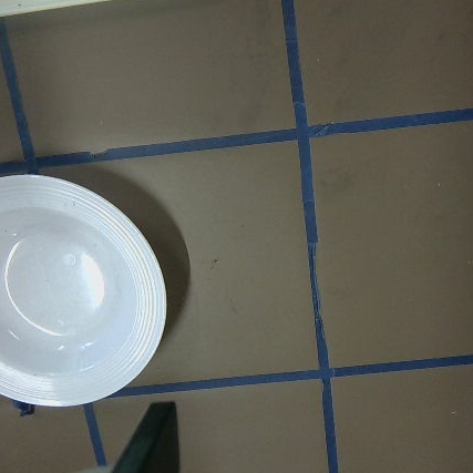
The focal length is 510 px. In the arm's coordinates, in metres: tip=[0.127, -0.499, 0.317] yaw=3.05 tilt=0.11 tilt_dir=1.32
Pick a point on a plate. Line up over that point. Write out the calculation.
Plate: pixel (45, 289)
Going straight down, the gripper lands at: (312, 219)
Offset right in the image: about -0.254 m
Offset up in the image: about -0.065 m
Image right, in the arm's axes = (cos(yaw), sin(yaw)) = (cos(3.05), sin(3.05)) = (-0.996, 0.091)
Image up, in the arm's axes = (-sin(yaw), cos(yaw)) = (-0.091, -0.996)
Move = offset right * image right + offset up * image up = -0.254 * (-0.996, 0.091) + (-0.065) * (-0.091, -0.996) = (0.259, 0.042) m
Goal = tip + move = (0.127, -0.499) + (0.259, 0.042) = (0.386, -0.457) m
Distance to move = sqrt(0.259^2 + 0.042^2) = 0.262 m
Lined up already (within 0.02 m)? 0.262 >= 0.02, so no
